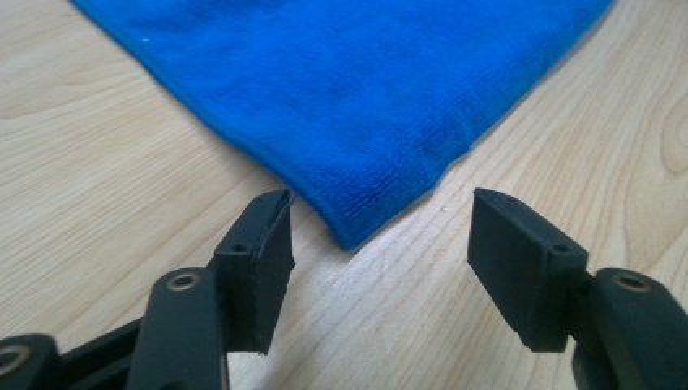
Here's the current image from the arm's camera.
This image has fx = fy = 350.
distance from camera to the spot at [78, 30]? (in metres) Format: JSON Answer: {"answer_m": 0.183}
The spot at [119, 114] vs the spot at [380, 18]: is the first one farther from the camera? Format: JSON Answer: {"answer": false}
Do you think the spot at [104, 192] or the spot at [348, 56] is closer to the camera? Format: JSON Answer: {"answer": "spot at [104, 192]"}
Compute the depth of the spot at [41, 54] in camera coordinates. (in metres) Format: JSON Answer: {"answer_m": 0.173}
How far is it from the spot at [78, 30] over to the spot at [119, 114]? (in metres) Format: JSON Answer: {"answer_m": 0.071}
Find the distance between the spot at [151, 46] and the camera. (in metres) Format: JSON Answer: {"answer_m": 0.177}
